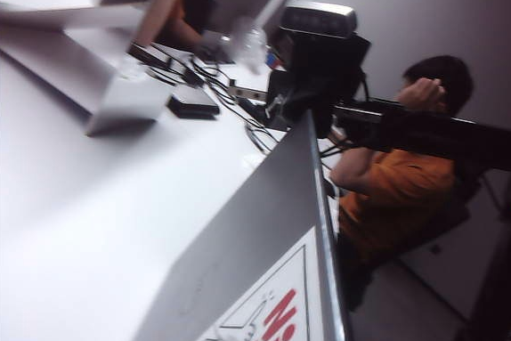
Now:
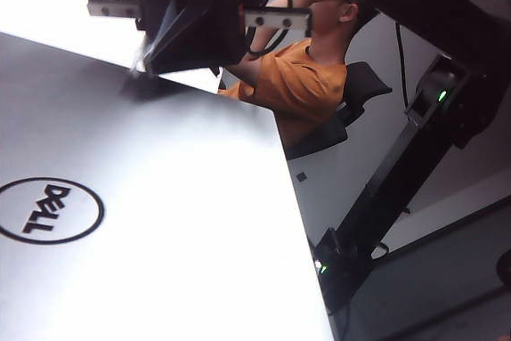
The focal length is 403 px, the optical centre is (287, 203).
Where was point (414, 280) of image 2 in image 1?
out of view
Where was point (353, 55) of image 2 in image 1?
hidden
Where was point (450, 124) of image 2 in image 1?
out of view
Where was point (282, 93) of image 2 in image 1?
[394, 194]
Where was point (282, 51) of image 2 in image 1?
[385, 157]
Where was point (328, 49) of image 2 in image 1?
hidden
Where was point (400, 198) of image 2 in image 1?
out of view
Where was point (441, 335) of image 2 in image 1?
out of view
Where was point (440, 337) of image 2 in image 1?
out of view
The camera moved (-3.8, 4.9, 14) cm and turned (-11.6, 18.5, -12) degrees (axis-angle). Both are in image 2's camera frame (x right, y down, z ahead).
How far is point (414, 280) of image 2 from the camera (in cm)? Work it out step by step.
Match in image 1: out of view, so can't triangulate
Estimated depth ~ 323.5 cm
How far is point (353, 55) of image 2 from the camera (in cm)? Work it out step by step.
Match in image 1: hidden, so can't triangulate
Estimated depth ~ 287.9 cm
